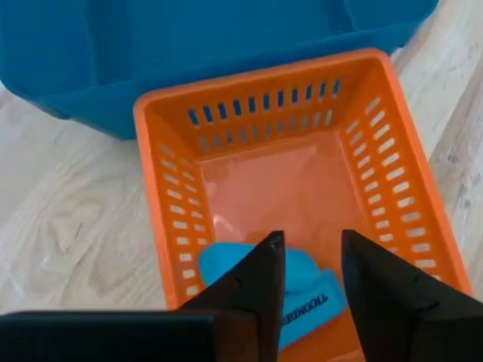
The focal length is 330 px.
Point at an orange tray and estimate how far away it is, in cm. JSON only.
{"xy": [281, 145], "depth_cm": 19.2}
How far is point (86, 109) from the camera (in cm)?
13.5
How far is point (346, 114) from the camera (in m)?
0.180
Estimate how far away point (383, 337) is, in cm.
7.1
